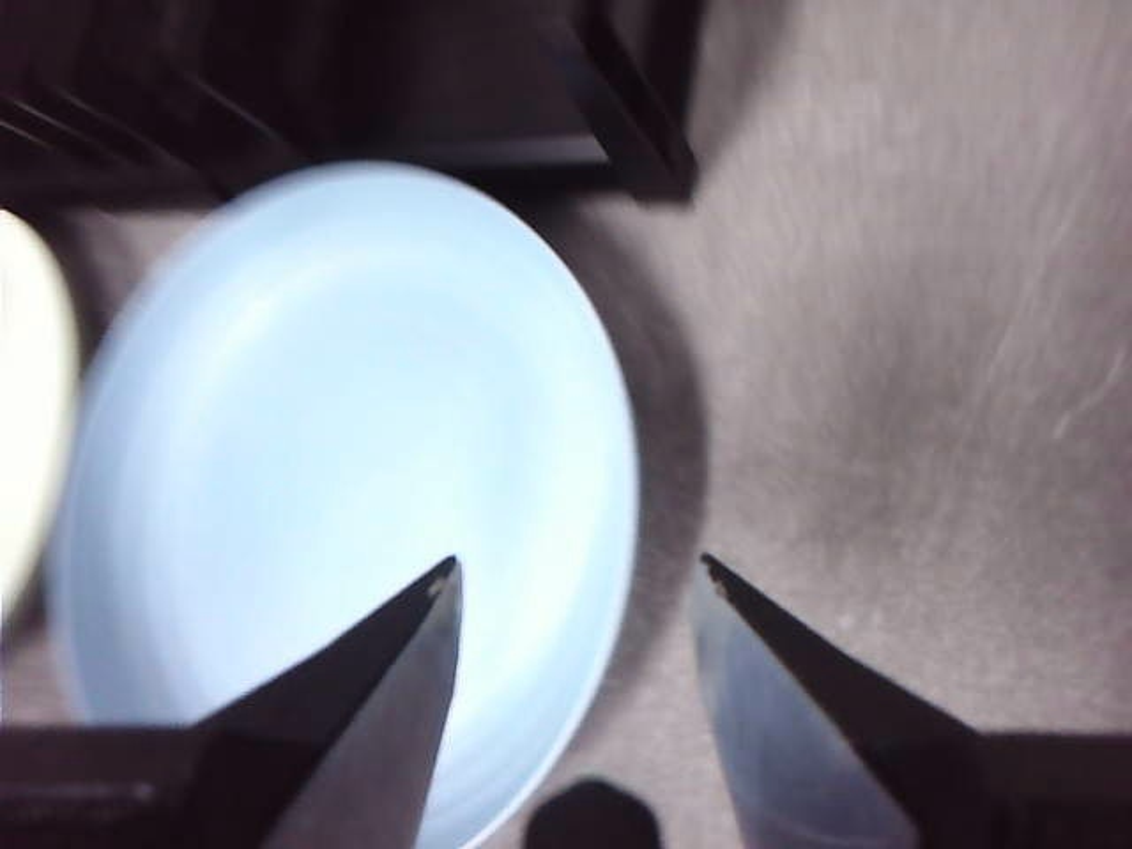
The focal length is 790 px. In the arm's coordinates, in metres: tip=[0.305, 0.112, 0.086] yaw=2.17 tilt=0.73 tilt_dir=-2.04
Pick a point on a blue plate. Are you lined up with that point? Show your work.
Blue plate: at (345, 487)
Going straight down, the gripper lands at: (700, 595)
Error right in the image: about -0.117 m
Error up in the image: about 0.035 m
Image right, in the arm's axes = (cos(yaw), sin(yaw)) = (cos(2.17), sin(2.17)) = (-0.564, 0.826)
Image up, in the arm's axes = (-sin(yaw), cos(yaw)) = (-0.826, -0.564)
Move = error right * image right + error up * image up = -0.117 * (-0.564, 0.826) + 0.035 * (-0.826, -0.564) = (0.037, -0.116) m
New position = tip + move = (0.305, 0.112) + (0.037, -0.116) = (0.342, -0.004) m
Length of the move = sqrt(0.037^2 + (-0.116)^2) = 0.122 m
Lined up (within 0.02 m)? 0.122 >= 0.02, so no
